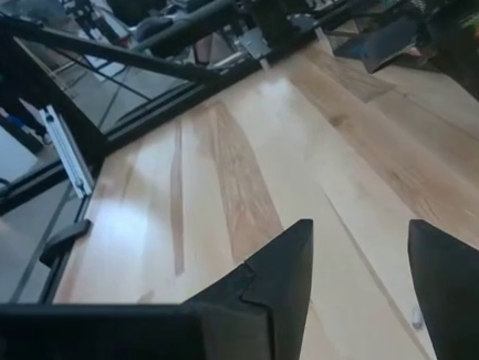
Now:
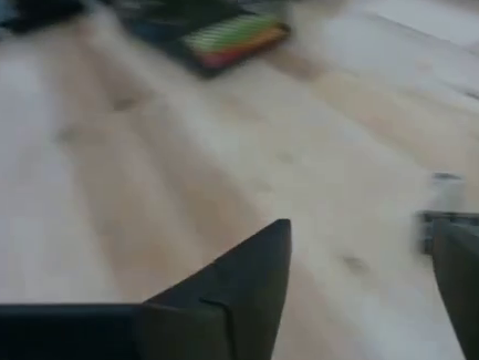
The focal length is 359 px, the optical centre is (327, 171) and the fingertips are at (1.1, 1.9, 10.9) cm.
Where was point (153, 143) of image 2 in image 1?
[404, 119]
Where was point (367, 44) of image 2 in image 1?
out of view
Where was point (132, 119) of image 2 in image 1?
[381, 105]
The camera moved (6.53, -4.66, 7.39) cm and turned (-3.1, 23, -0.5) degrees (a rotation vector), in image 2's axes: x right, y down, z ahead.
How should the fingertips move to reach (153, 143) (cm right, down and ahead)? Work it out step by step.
In image 1: (404, 119)
Lens distortion: small
Without the rotation = (404, 119) rotated by (3.1, -23, 0.5) degrees = (258, 99)
Parallax in x = 258 - 153 = 105 px
Pixels from centre = 258 - 327 = -69 px
Depth = (focal length * move right - pixels from centre * move ahead) / parallax = (359 * 6.53 - (-69) * 7.39) / 105 = (2344.27 - (-509.91)) / 105 = 2854.18 / 105 = 27.2 cm
Right of the camera: about -13.3 cm
Down from the camera: about -2.1 cm
From the fingertips = (right, down, depth) - fingertips = (-13.3, -2.1, 27.2) - (1.1, 1.9, 10.9) = (-14.4, -4.0, 16.3) cm
Would the fingertips close on that exact spot? no
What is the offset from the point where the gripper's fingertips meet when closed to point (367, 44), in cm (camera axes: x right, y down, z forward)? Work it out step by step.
In image 1: out of view, so can't triangulate
Estimated depth: about 32.9 cm
Right of the camera = (x - centre x) * depth / focal length = (367 - 327) * 32.9 / 359 = 3.7 cm
Down from the camera = (y - centre y) * depth / focal length = (44 - 171) * 32.9 / 359 = -11.6 cm
From the fingertips = (right, down, depth) - fingertips = (3.7, -11.6, 32.9) - (1.1, 1.9, 10.9) = (2.6, -13.5, 22.0) cm
Would the fingertips close on that exact spot? no
